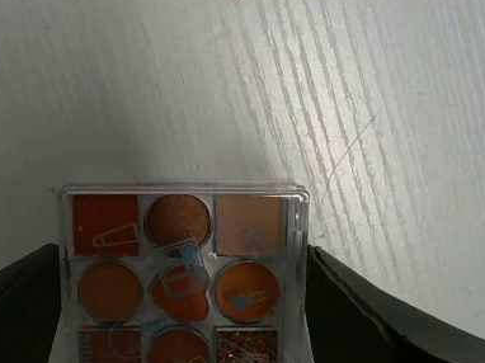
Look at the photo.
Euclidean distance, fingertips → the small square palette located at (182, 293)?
About 13 millimetres.
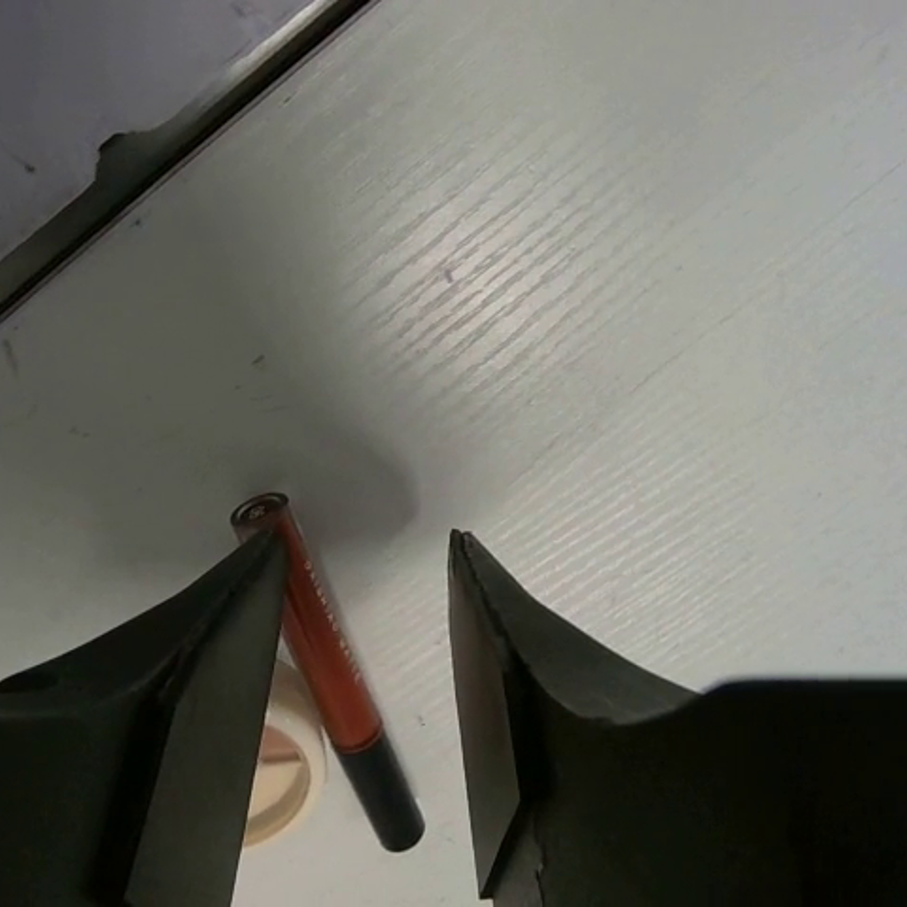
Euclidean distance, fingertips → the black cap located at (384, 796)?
About 81 millimetres.
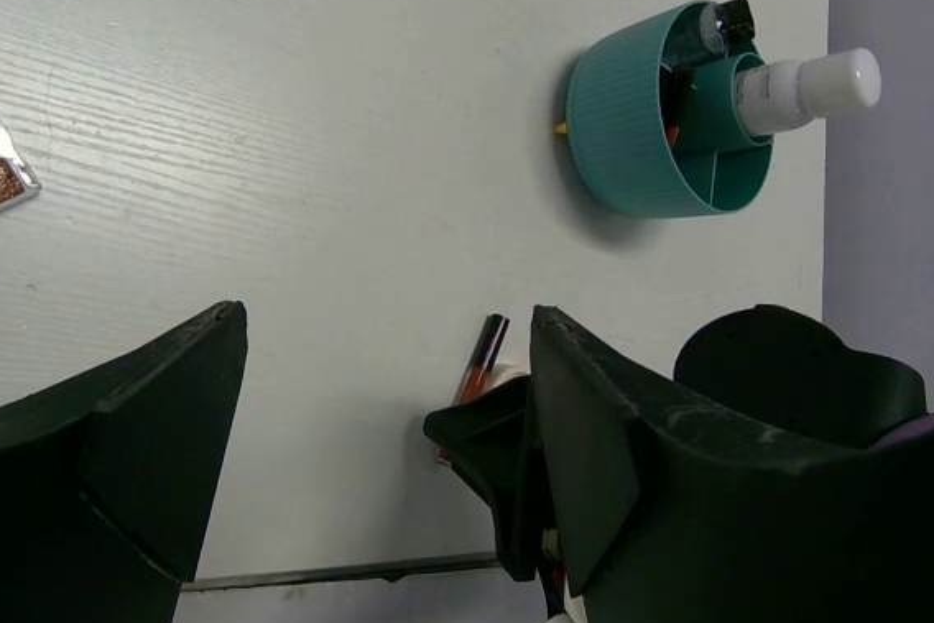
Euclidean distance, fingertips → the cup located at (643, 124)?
About 319 millimetres.
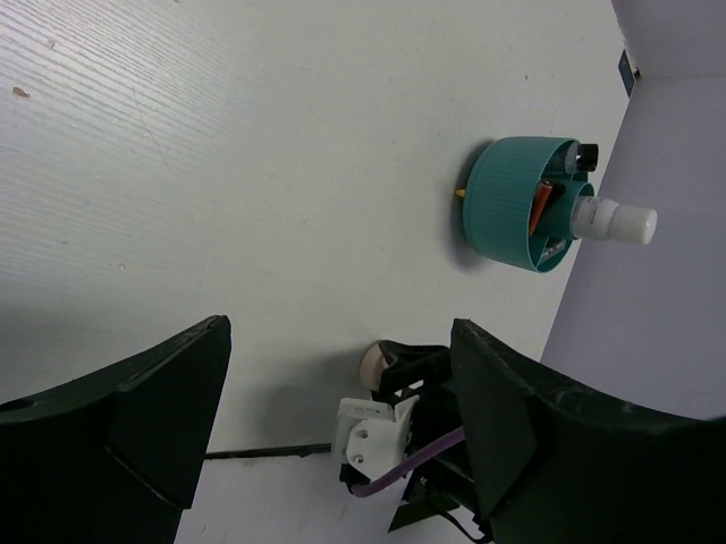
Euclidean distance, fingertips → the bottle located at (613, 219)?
About 390 millimetres.
